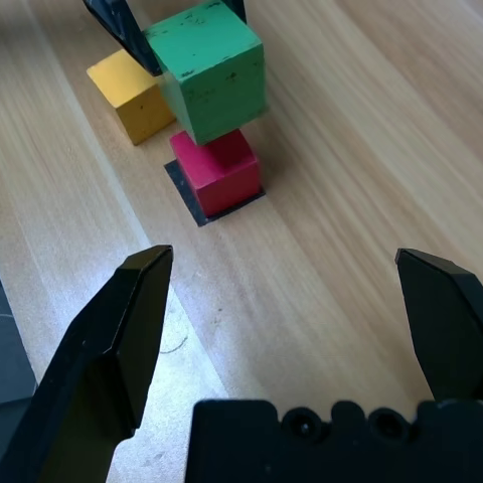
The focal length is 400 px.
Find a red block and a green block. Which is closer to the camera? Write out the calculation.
Red block: at (219, 168), depth ≈ 22.6 cm
Green block: at (208, 52), depth ≈ 16.5 cm
Depths: 16.5 < 22.6
Closer to the camera: green block
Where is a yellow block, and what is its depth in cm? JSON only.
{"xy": [128, 86], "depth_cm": 24.8}
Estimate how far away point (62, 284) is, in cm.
24.1
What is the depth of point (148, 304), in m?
0.103
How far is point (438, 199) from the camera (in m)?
0.254
